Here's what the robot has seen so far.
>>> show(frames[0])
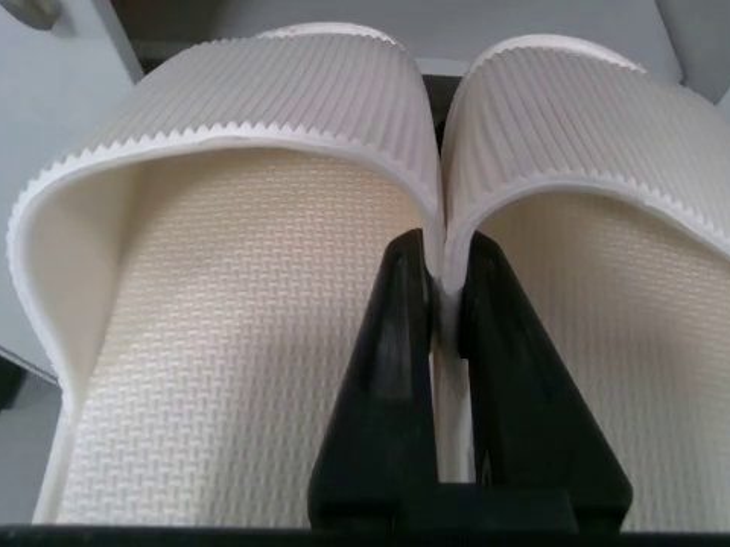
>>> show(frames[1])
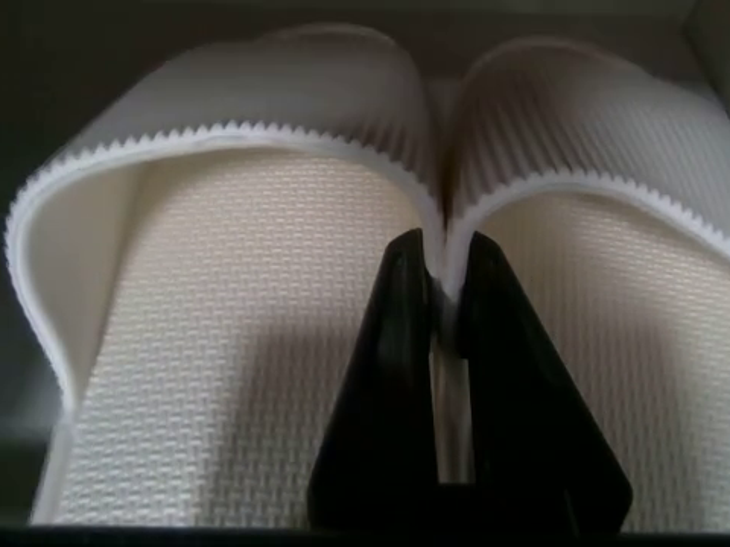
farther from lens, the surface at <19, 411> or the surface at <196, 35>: The surface at <196, 35>.
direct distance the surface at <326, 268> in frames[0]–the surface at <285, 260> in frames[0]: 1.7 centimetres.
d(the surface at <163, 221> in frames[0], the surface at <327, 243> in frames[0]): 6.7 centimetres.
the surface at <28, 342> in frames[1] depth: 21.7 centimetres.
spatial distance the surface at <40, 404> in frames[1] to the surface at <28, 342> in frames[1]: 3.1 centimetres.
